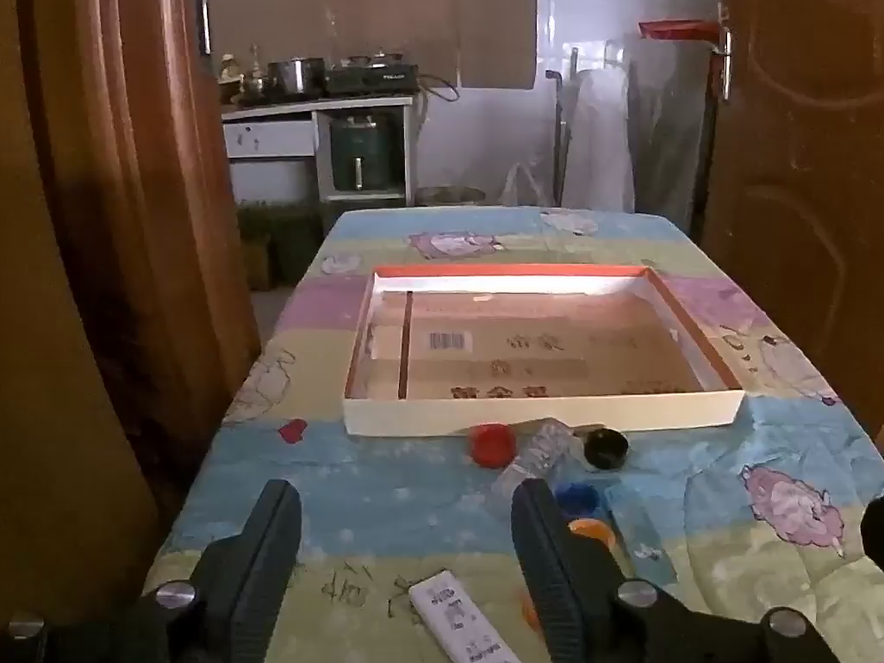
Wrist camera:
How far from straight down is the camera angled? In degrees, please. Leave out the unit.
60
